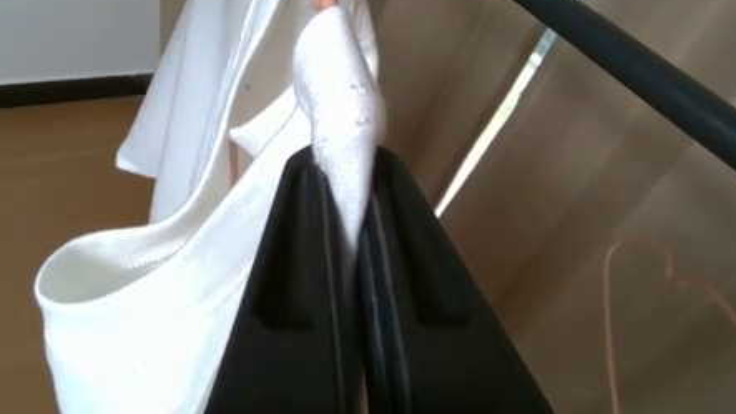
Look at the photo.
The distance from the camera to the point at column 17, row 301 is 127.4 cm.
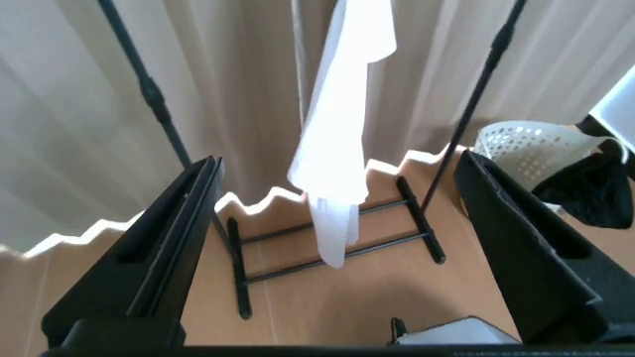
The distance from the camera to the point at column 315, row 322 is 112.2 cm.
